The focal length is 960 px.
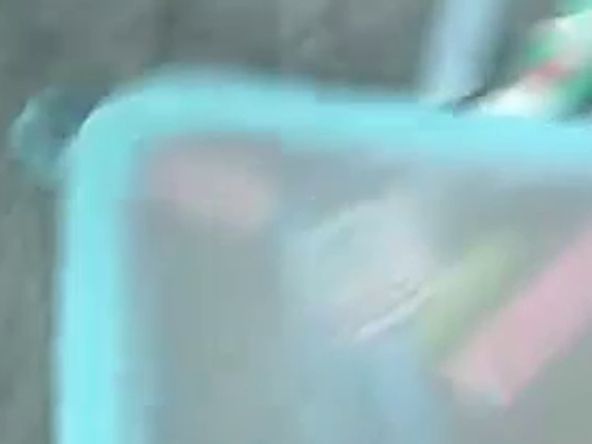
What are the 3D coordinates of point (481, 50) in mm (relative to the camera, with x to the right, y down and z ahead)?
(47, -43, 249)

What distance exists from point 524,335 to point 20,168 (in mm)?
124

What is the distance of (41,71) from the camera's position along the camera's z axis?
23.4 cm

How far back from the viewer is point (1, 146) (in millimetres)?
230

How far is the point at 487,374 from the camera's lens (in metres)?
0.225

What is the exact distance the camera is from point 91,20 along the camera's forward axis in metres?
0.238

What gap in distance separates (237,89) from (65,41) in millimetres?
40

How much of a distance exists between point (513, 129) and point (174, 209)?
85 mm

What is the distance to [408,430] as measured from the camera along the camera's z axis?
21.9 centimetres

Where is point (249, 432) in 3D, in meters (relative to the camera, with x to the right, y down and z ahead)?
(-0.011, 0.047, 0.216)

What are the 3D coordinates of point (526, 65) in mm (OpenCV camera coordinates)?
(59, -40, 250)

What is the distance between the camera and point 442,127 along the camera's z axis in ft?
0.789

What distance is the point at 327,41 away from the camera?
244mm

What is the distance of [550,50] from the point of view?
248mm

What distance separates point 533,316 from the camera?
0.231 metres

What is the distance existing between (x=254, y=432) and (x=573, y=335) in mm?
83

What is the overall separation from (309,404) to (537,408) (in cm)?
5.7

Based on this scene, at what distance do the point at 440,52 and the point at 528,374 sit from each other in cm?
8.3
